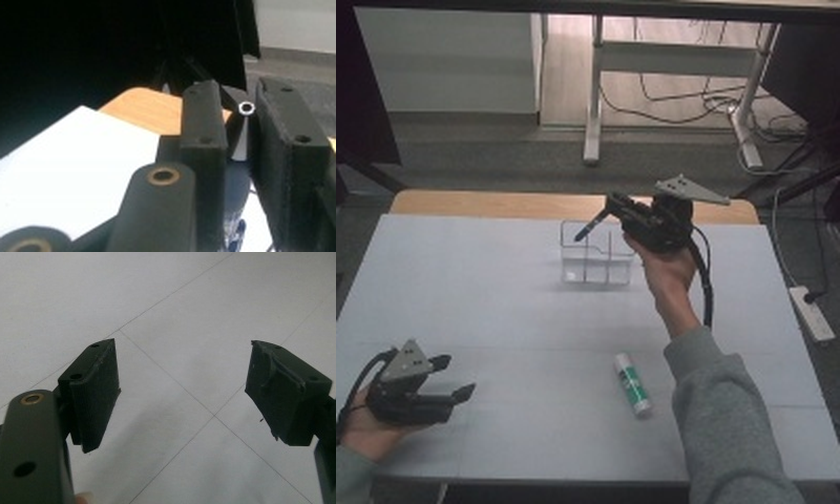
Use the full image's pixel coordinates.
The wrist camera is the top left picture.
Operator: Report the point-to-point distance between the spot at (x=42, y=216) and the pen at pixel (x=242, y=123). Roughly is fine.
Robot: around 370 mm
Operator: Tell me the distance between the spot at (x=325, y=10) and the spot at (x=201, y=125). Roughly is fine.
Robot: around 1730 mm
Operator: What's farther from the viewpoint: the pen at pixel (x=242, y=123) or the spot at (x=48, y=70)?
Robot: the spot at (x=48, y=70)
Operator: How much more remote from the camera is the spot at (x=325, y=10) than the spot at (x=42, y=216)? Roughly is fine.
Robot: around 1175 mm
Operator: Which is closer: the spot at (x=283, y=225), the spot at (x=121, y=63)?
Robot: the spot at (x=283, y=225)
